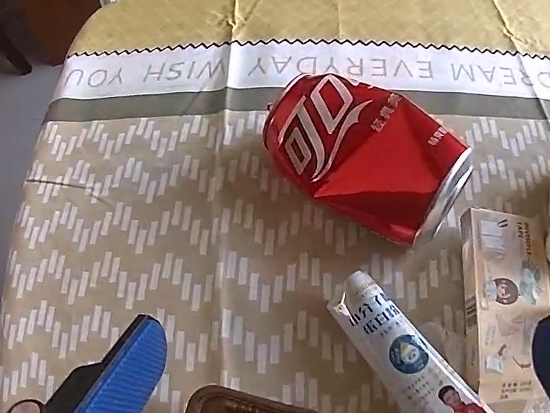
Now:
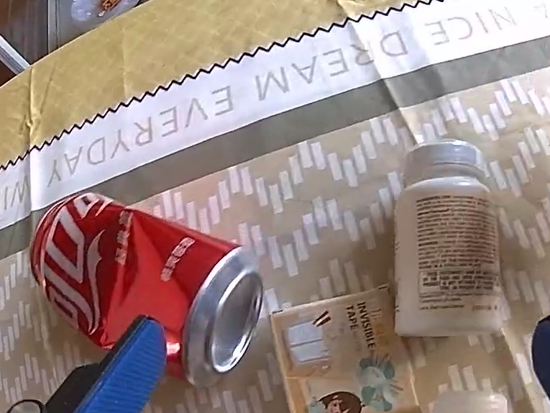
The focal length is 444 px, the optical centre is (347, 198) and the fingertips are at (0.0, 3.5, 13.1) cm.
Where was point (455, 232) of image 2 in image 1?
out of view
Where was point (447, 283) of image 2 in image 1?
out of view
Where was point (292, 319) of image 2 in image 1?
[484, 215]
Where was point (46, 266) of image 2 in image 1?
[302, 110]
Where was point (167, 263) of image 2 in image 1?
[429, 141]
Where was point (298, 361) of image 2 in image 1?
[484, 246]
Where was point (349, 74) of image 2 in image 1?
[516, 86]
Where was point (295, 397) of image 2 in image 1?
[479, 272]
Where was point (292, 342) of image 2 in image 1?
[482, 232]
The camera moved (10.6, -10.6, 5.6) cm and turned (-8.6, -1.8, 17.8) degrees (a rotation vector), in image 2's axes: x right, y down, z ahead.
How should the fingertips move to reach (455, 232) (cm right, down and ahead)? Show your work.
In image 1: out of view, so can't triangulate
Depth by eye ~ 17.9 cm
Right of the camera = (x - centre x) * depth / focal length = (455 - 347) * 17.9 / 444 = 4.4 cm
Down from the camera = (y - centre y) * depth / focal length = (232 - 198) * 17.9 / 444 = 1.4 cm
From the fingertips = (right, down, depth) - fingertips = (4.4, 1.4, 17.9) - (0.0, 3.5, 13.1) = (4.4, -2.1, 4.8) cm
Would closing now pinch that exact spot? no
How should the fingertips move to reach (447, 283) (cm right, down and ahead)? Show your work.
In image 1: out of view, so can't triangulate
Depth by eye ~ 17.0 cm
Right of the camera ~ 3.9 cm
Down from the camera ~ 3.4 cm
From the fingertips = (right, down, depth) - fingertips = (3.9, 3.4, 17.0) - (0.0, 3.5, 13.1) = (3.9, -0.1, 3.9) cm
Would closing now pinch that exact spot? no
